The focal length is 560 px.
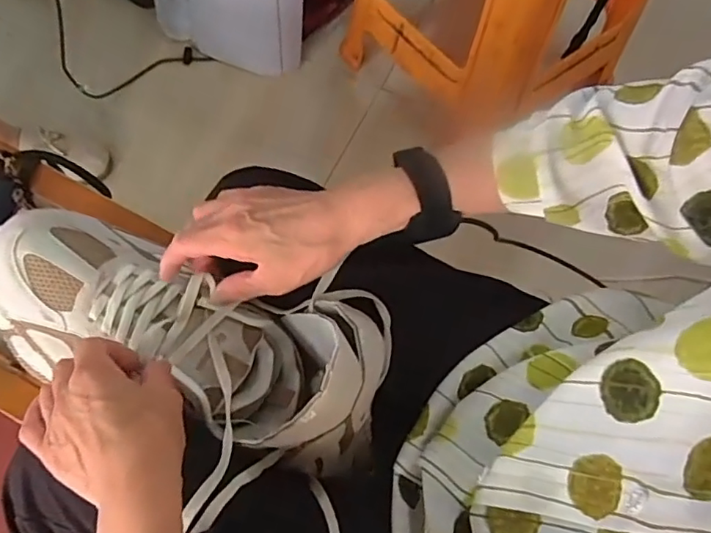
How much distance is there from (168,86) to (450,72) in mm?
503

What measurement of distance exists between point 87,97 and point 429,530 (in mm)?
916

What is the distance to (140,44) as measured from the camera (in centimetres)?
104.2

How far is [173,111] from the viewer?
1.008 metres

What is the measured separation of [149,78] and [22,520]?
85.4cm

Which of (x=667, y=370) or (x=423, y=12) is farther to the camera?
(x=423, y=12)

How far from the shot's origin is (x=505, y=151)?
366mm

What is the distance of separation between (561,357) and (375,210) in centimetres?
16.1

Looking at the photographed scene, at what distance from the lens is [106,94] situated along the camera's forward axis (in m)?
0.972

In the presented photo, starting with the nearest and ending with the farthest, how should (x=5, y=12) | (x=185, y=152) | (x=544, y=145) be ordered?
(x=544, y=145) < (x=185, y=152) < (x=5, y=12)

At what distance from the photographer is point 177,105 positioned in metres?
1.012

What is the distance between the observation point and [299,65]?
1.048 m

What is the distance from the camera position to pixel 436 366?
0.466 metres

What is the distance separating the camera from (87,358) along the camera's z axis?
328 millimetres

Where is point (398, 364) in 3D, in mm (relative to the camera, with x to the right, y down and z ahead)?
(35, 82, 461)

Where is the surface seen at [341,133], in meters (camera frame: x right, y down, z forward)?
(-0.028, -0.245, 1.051)

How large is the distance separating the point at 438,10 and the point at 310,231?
3.220ft

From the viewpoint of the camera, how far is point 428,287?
0.457m

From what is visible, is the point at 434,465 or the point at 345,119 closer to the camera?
the point at 434,465

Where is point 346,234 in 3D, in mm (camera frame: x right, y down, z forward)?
(-6, -20, 367)

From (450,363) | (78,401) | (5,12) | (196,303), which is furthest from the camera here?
(5,12)

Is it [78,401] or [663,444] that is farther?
[78,401]

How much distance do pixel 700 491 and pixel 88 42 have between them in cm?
108.0
